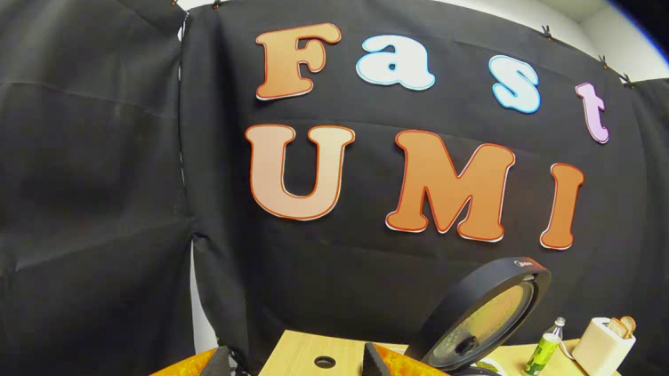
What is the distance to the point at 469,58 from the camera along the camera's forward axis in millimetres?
763

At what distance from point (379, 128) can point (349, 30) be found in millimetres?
405

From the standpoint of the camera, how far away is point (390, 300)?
777 mm

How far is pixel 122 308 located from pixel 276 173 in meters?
0.61

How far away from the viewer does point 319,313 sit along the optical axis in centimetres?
82.8

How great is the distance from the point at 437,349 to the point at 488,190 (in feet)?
1.86

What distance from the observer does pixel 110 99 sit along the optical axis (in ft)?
1.71

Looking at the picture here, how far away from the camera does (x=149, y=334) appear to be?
0.59 meters

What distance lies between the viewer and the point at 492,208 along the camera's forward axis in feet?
2.41

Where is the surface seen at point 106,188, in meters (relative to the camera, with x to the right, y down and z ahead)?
(-0.527, -0.024, 0.513)

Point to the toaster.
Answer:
(603, 347)

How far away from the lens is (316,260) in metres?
0.82

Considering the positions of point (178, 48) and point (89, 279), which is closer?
point (89, 279)

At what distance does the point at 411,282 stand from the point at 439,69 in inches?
28.64

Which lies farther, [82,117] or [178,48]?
[178,48]

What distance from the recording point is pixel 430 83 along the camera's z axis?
0.77 meters

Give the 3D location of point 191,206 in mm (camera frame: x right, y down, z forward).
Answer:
(-473, 59, 862)
